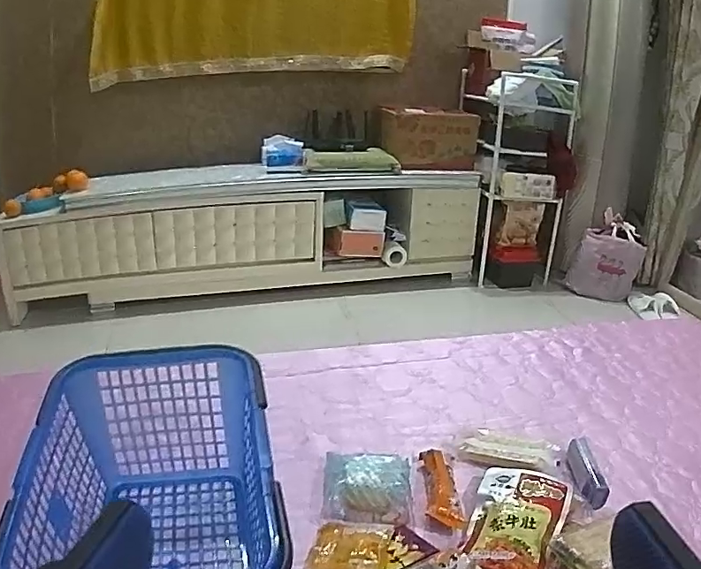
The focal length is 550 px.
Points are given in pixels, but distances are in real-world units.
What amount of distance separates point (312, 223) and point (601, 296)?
111.6 cm

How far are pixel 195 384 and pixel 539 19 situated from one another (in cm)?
214.8

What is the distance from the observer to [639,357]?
68.3 centimetres

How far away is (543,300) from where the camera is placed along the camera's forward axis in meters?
1.90

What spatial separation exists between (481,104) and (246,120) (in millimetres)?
865

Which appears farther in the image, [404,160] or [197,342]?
[404,160]

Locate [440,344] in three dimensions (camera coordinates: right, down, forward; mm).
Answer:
(119, 78, 703)

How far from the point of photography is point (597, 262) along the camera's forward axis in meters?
1.87

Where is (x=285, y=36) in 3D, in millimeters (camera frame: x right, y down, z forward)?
(-233, -879, 1762)

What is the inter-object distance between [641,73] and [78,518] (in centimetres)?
217.1

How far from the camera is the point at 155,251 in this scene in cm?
167.2

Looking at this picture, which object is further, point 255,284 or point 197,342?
point 255,284

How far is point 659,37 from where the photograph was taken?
175.3 cm

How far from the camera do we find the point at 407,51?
1.87 meters

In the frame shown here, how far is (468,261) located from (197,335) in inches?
39.88

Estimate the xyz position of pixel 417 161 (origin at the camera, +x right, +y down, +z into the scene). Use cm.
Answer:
(23.0, -43.4, 184.9)

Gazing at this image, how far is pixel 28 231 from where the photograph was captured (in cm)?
152.4

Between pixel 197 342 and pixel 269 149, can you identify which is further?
pixel 269 149

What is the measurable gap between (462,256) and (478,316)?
303 mm

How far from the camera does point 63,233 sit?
1.56 meters

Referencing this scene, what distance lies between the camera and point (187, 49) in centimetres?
169.1
